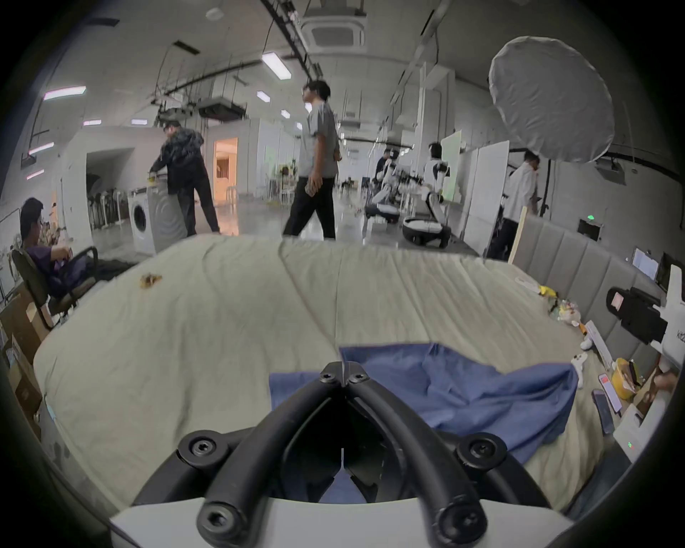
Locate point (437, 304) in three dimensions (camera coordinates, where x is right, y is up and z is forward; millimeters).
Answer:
(284, -88, 562)

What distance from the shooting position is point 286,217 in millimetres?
4083

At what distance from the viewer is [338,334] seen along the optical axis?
42.1 cm

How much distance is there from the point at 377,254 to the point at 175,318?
78.4 cm

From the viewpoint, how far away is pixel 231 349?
34.2cm

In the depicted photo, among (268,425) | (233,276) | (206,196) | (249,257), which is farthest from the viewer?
(206,196)

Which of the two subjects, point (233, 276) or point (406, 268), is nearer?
point (233, 276)

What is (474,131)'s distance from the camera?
4626 millimetres

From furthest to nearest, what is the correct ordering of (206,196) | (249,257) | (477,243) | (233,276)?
(477,243) > (206,196) > (249,257) > (233,276)

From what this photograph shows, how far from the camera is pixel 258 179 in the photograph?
591.5 cm

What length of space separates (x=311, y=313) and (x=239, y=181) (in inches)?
282.11

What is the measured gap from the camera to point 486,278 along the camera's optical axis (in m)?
0.771

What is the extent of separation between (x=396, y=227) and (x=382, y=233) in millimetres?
550

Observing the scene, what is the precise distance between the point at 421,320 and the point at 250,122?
766.8 centimetres

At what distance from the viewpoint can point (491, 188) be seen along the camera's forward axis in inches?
88.38

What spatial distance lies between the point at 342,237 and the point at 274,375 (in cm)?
282.0

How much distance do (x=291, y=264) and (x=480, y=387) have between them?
674mm

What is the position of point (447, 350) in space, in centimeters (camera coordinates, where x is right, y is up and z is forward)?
(22.9, -16.6, 39.0)

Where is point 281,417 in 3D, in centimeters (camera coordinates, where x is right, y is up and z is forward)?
(-2.2, -5.2, 6.0)

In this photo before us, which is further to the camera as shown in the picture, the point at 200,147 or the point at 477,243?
the point at 477,243

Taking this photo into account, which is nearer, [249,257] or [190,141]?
[249,257]

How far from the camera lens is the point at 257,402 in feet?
0.834

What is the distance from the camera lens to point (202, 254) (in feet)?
2.409
